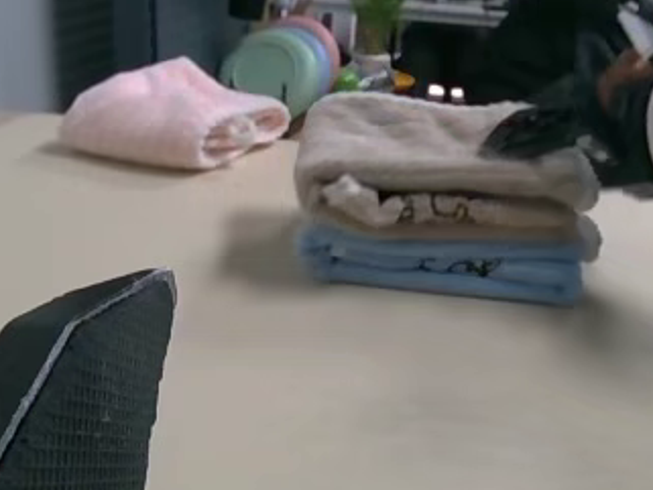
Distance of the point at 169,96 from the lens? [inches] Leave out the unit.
24.8
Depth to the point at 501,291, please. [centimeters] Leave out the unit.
42.6
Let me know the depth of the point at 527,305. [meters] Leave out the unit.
0.421
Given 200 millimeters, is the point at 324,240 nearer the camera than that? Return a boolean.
false
